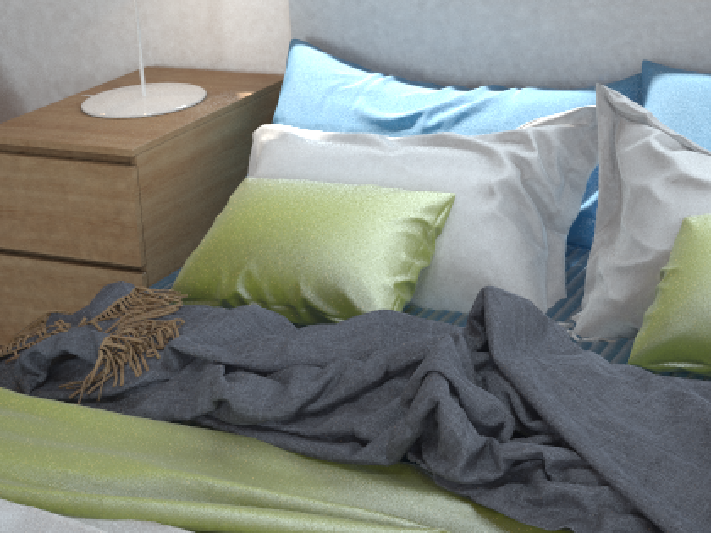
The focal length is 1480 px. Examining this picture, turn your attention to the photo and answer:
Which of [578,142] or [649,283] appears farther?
[578,142]

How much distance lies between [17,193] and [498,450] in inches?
65.0

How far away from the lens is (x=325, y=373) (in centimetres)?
222

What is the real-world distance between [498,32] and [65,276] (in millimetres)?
1064

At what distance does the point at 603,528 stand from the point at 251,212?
1.15 metres

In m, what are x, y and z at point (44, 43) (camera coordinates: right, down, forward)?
(-0.82, -0.59, 3.96)

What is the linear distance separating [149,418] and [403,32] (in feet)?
4.39

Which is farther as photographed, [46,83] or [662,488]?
[46,83]

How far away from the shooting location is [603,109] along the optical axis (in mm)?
2746

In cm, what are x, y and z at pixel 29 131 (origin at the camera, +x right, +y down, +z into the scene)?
(-70, -30, 329)

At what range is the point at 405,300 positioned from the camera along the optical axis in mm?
2658

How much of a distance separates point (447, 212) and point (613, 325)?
1.28ft

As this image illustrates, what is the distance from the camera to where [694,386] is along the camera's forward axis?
6.88ft

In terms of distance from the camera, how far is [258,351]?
231 centimetres

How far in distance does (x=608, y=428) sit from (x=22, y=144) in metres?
1.69

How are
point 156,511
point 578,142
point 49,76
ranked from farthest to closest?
point 49,76, point 578,142, point 156,511

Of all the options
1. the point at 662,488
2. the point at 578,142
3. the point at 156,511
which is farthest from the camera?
the point at 578,142

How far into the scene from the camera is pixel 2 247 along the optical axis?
3361 mm

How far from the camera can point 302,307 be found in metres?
2.69

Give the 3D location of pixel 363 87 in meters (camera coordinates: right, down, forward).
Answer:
(0.01, -0.38, 3.21)

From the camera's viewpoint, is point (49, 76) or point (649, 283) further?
point (49, 76)

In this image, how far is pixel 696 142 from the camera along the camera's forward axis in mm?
2838

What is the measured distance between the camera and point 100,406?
2424 mm
